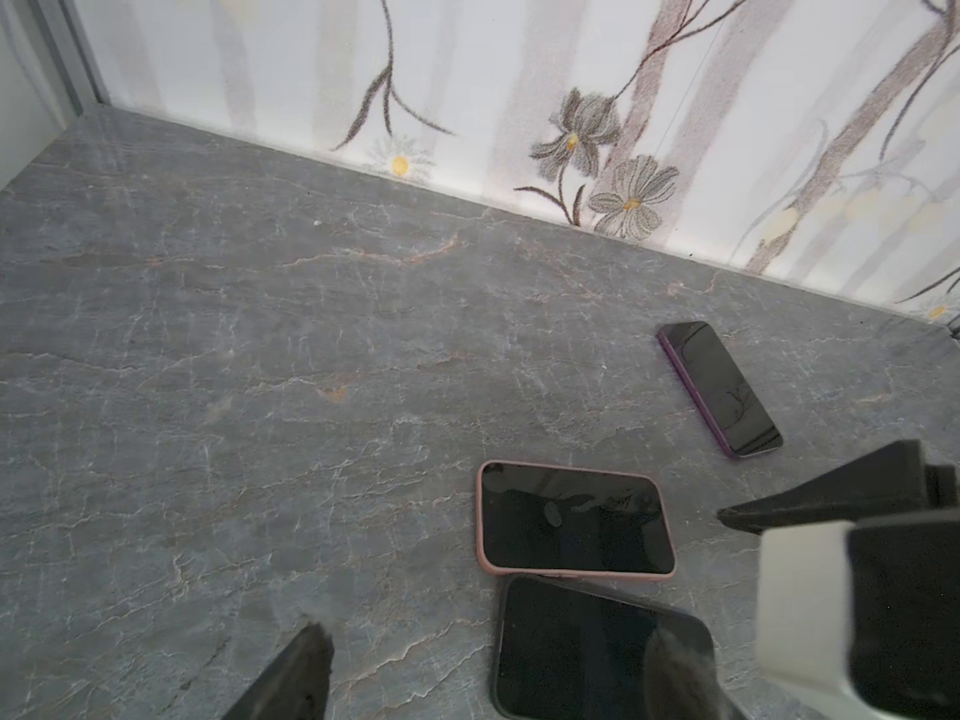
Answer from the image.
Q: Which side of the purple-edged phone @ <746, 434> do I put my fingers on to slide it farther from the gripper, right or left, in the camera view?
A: left
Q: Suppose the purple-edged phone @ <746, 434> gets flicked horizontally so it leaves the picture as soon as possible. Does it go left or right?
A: right
